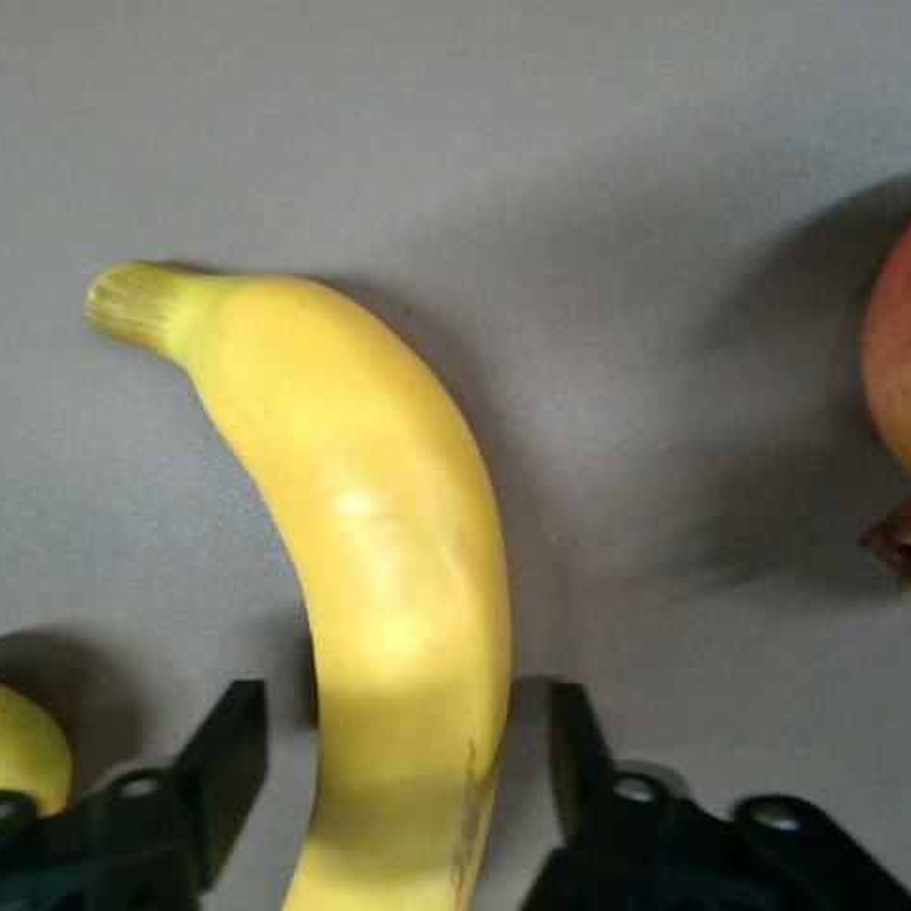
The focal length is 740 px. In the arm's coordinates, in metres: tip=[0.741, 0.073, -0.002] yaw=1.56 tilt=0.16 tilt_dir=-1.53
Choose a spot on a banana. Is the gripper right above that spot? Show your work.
Banana: pixel (380, 570)
Where the gripper would land: (406, 741)
Error right in the picture: about 0.005 m, ignoring height (the point only appears left of the landing spot because of the viewpoint)
Error up in the picture: about 0.049 m
Picture right, in the arm's axes = (cos(yaw), sin(yaw)) = (cos(1.56), sin(1.56)) = (0.011, 1.000)
Picture up, in the arm's axes = (-sin(yaw), cos(yaw)) = (-1.000, 0.011)
Move = error right * picture right + error up * picture up = 0.005 * (0.011, 1.000) + 0.049 * (-1.000, 0.011) = (-0.049, 0.006) m
Goal = tip + move = (0.741, 0.073) + (-0.049, 0.006) = (0.692, 0.079) m
Distance to move = sqrt((-0.049)^2 + 0.006^2) = 0.049 m
Lined up (within 0.02 m)? 0.049 >= 0.02, so no
